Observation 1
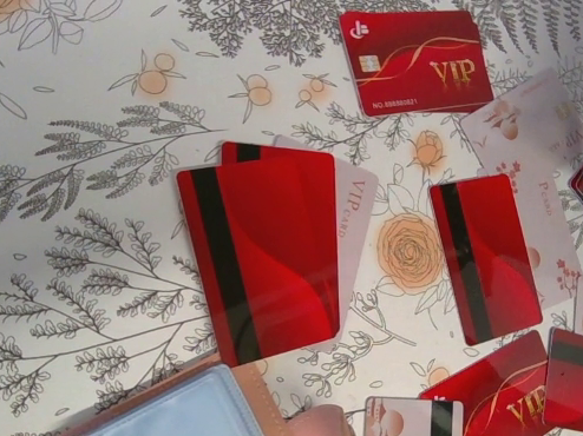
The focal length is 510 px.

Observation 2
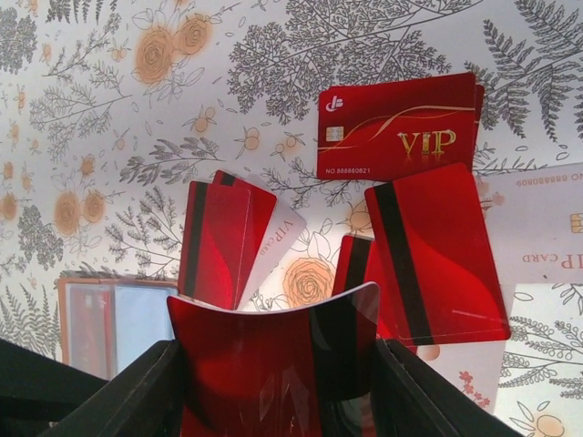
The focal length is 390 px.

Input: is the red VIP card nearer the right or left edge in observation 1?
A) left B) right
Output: B)
